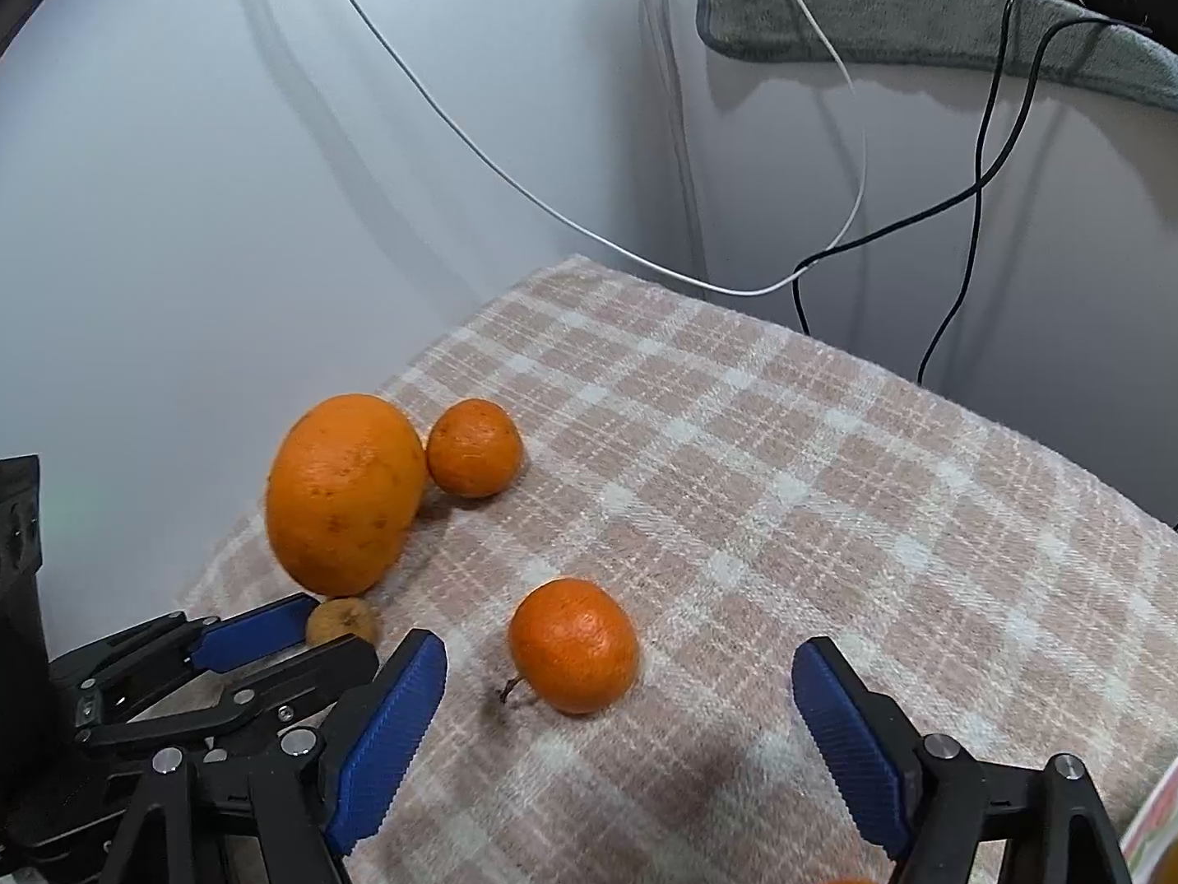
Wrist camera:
Question: Printed on a clear overhead transparency and flipped over, which side of the mandarin seen at (574, 643) would the small brown fruit seen at (344, 618) show up on, left or right?
Answer: right

Question: Does the left side of the frame lie nearer to the large orange seen at (344, 495) than the right side does?
Answer: yes

Question: If a robot used the mandarin seen at (574, 643)'s position as its estimate of where the small brown fruit seen at (344, 618) is, which way would that estimate be off in the image, right or left?
Answer: right

